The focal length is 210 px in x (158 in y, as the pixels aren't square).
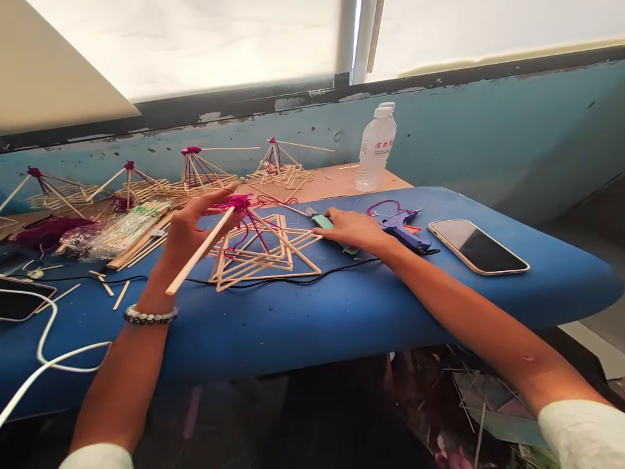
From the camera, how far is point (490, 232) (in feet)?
1.401

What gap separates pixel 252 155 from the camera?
67.1 centimetres

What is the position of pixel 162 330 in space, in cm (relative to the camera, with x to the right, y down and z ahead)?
(-18.7, 15.8, 23.1)

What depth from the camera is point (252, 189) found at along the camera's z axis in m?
0.625

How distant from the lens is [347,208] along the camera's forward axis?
0.511 m

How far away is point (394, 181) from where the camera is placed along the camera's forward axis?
616 millimetres

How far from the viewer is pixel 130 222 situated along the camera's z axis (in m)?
0.411

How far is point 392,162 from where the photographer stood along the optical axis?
0.891 metres

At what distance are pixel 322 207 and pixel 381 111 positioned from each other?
267 millimetres

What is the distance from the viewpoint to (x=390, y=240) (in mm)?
324

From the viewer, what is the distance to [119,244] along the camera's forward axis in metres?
0.376

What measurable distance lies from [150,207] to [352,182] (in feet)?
1.837

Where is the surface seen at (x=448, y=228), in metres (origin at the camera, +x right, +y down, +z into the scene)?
(0.250, -0.014, 0.429)

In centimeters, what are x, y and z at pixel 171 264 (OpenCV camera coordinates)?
(-17.2, 4.9, 23.1)

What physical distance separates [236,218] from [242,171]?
56.6 centimetres

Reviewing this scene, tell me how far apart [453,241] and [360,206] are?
20.3 cm

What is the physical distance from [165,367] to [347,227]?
1.298ft

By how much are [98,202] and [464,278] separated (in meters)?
1.009
